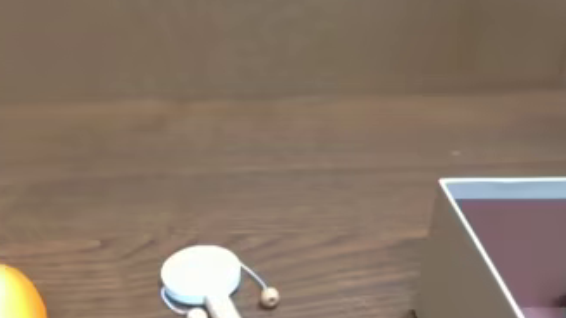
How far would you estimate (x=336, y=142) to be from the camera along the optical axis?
527mm

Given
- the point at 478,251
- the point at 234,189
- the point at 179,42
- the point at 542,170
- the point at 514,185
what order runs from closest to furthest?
the point at 478,251
the point at 514,185
the point at 234,189
the point at 542,170
the point at 179,42

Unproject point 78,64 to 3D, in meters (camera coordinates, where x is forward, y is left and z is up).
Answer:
(0.580, 0.217, 0.100)

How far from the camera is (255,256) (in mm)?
381

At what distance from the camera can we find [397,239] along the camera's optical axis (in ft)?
1.322

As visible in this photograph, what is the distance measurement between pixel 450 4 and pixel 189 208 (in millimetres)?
353

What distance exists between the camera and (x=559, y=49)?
0.633 metres

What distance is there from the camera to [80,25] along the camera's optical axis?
0.559m

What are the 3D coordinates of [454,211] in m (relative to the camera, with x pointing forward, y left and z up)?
(0.280, -0.082, -0.026)

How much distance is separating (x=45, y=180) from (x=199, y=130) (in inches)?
6.02

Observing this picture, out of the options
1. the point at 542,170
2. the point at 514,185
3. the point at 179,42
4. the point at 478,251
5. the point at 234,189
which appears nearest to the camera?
the point at 478,251

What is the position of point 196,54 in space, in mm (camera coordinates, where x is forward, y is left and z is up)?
(589, 92, 110)

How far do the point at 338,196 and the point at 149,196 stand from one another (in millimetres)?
149

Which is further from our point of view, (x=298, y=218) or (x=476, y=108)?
(x=476, y=108)

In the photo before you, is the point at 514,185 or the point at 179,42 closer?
the point at 514,185

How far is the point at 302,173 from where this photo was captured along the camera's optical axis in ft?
1.567

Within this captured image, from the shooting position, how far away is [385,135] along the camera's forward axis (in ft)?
1.783

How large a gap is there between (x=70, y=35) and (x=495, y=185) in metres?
0.444

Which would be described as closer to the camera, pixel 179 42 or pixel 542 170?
pixel 542 170

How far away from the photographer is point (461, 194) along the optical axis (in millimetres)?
300

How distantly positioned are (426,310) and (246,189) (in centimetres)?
18.3

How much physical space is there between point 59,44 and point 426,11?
0.380 m

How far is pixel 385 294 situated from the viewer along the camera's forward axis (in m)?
0.353
